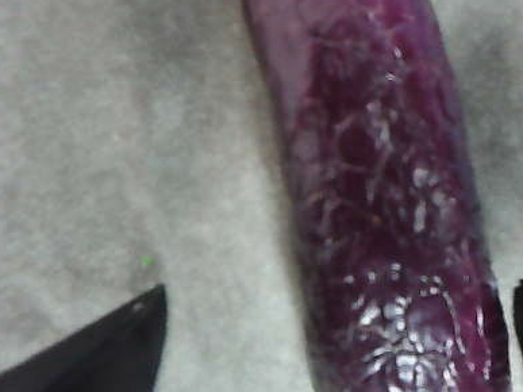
- Determine the lateral and vertical displacement of the end effector required to align it with the eggplant at (379, 221) in the gripper's frame.
- 7 mm to the right; 27 mm up
